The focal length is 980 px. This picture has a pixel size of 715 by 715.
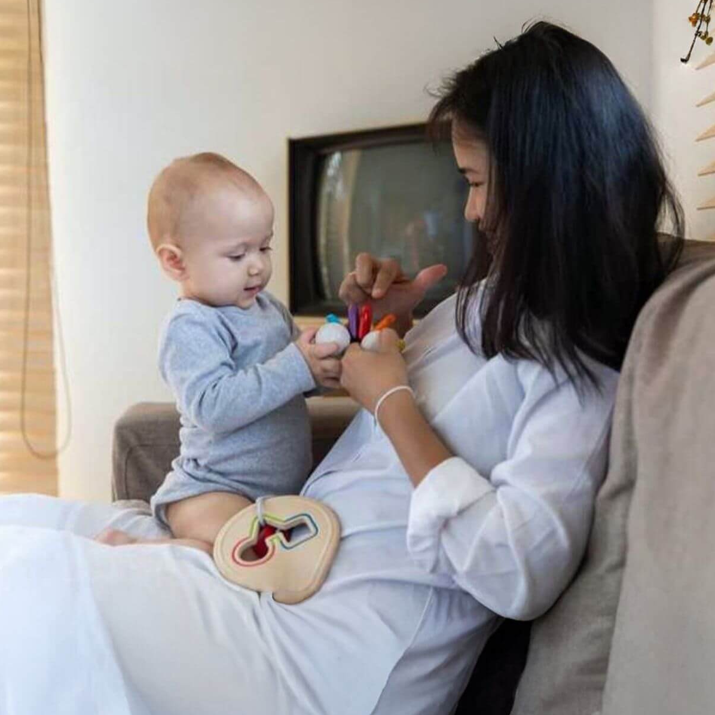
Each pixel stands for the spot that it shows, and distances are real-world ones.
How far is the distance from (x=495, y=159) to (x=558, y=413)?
27 centimetres

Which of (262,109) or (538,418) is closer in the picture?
(538,418)

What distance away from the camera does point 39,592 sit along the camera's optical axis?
3.05 feet

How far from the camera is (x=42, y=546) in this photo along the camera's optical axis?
972 millimetres

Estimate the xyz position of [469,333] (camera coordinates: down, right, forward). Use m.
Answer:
(-0.03, 0.12, 1.08)

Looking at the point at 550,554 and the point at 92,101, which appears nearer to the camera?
the point at 550,554

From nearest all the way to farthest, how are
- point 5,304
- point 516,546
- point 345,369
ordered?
point 516,546, point 345,369, point 5,304

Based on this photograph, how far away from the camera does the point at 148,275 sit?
10.8 feet

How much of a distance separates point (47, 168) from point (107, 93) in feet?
1.40

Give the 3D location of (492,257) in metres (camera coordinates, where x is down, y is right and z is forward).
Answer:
(-0.11, 0.15, 1.11)

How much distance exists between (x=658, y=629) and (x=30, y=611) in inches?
21.9

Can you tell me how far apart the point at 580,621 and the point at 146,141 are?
8.97ft

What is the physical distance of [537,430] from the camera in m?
0.93

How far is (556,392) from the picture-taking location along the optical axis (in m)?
0.95

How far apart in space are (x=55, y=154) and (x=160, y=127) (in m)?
0.36

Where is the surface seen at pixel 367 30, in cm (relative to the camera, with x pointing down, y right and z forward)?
(-111, 3, 327)

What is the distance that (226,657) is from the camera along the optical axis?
96cm

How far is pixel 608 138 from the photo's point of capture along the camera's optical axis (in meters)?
0.98

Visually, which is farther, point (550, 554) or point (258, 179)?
point (258, 179)

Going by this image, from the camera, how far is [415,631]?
995 millimetres

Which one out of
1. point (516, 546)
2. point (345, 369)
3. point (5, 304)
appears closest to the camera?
point (516, 546)

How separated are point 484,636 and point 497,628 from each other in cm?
5

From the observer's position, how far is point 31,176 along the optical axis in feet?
9.49
